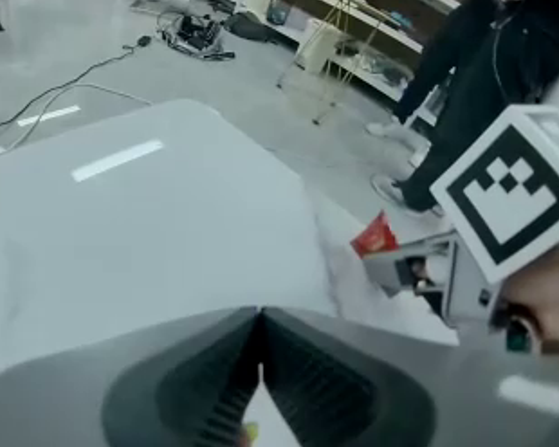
Query: what depth is the red packet near (374,238) at
Roughly is fine. Reply in plain English.
Result: In camera coordinates, the red packet near (374,238) has a depth of 256 mm.
Query: camera-to-spot at pixel (280,164) minus camera-to-spot at pixel (228,298)? Roughly is fine. Reply in plain English.
Result: Relative to the camera, the spot at pixel (280,164) is deeper than the spot at pixel (228,298) by 123 mm.
Query: The spot at pixel (285,359) is how far from the camera? Roughly is fine. Reply in plain English.
Result: Measured from the camera, the spot at pixel (285,359) is 100 mm away.
Query: The spot at pixel (35,31) or the spot at pixel (448,260): which one is farther away from the camera? Reply in plain English.
Result: Of the spot at pixel (35,31) and the spot at pixel (448,260), the more distant from the viewpoint is the spot at pixel (35,31).
Query: depth of the spot at pixel (67,96) relative to the spot at pixel (78,282), how much more
Roughly is fine. Reply in plain English.
Result: From the camera, the spot at pixel (67,96) is more distant than the spot at pixel (78,282) by 635 mm.
Query: Roughly how far is the spot at pixel (35,31) from the spot at pixel (280,164) in the actual scene? Roughly is fine. Reply in plain English.
Result: The Euclidean distance from the spot at pixel (35,31) to the spot at pixel (280,164) measures 1825 mm.
